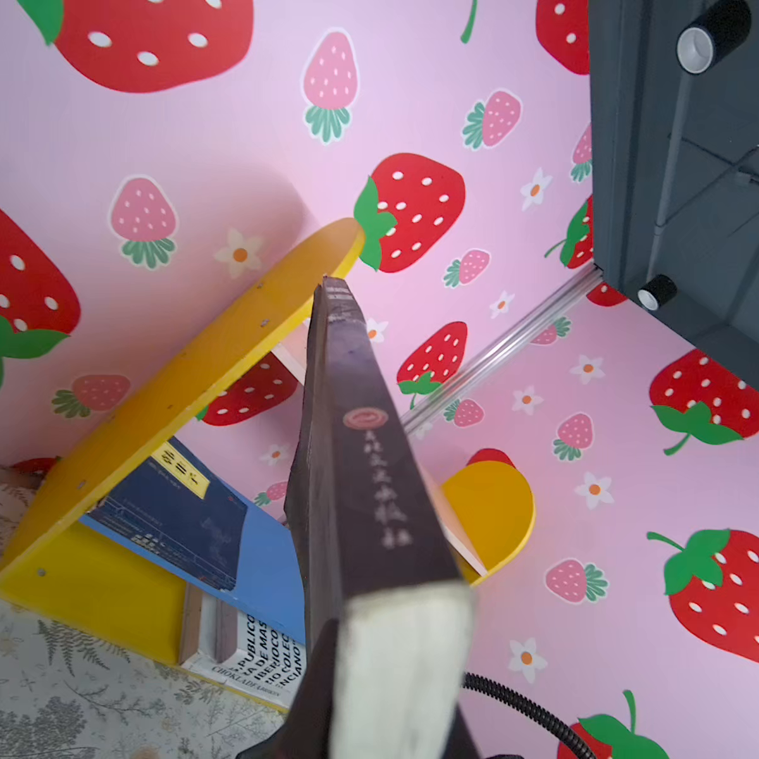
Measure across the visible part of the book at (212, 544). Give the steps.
True span ~ 13.2 cm
Edge pixels: (191, 583), (240, 495)
Span in pixels = sqrt((240 - 191)**2 + (583 - 495)**2) = 101 px
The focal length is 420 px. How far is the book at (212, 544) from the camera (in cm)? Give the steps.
Distance = focal length * true span / span in pixels = 420 * 13.2 / 101 = 54.9 cm
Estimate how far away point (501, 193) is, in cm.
68.4
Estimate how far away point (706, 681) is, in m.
0.62
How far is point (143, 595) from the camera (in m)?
0.61
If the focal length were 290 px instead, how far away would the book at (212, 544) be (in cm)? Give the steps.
Distance = focal length * true span / span in pixels = 290 * 13.2 / 101 = 37.9 cm
